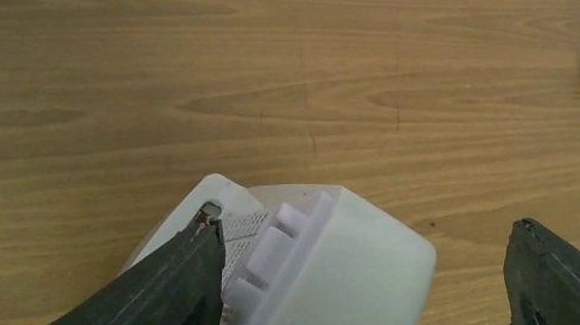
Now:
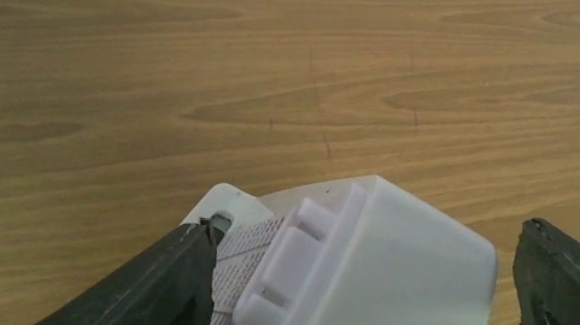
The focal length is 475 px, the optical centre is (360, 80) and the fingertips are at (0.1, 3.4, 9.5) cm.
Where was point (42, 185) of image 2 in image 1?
[45, 168]
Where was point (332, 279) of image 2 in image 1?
[301, 269]
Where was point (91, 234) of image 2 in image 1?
[89, 215]
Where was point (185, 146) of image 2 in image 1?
[179, 135]
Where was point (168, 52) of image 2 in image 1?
[165, 45]
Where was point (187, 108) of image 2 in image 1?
[182, 100]
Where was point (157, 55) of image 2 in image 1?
[154, 48]
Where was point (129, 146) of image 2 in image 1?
[127, 134]
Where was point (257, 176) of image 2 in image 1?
[246, 166]
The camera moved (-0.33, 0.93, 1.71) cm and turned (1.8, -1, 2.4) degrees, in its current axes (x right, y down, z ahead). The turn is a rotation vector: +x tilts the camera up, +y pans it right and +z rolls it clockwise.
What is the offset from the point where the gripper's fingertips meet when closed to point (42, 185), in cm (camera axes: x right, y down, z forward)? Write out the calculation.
In image 1: (45, 168)
Lens distortion: small, but there's too little parallax to triangulate reliably
Depth ≈ 23.2 cm
Right of the camera ≈ -15.7 cm
Down from the camera ≈ 5.2 cm
Offset = (right, down, depth) - fingertips = (-15.7, 5.2, 23.2) - (0.1, 3.4, 9.5) = (-15.8, 1.8, 13.7) cm
Between the fingers? no
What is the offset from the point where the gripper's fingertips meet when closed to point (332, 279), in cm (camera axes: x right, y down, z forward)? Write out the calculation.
In image 1: (301, 269)
Lens distortion: small, but there's too little parallax to triangulate reliably
Depth ≈ 8.5 cm
Right of the camera = (x - centre x) × depth / focal length = (332 - 360) × 8.5 / 475 = -0.5 cm
Down from the camera = (y - centre y) × depth / focal length = (279 - 80) × 8.5 / 475 = 3.6 cm
Offset = (right, down, depth) - fingertips = (-0.5, 3.6, 8.5) - (0.1, 3.4, 9.5) = (-0.6, 0.2, -1.0) cm
Between the fingers? yes
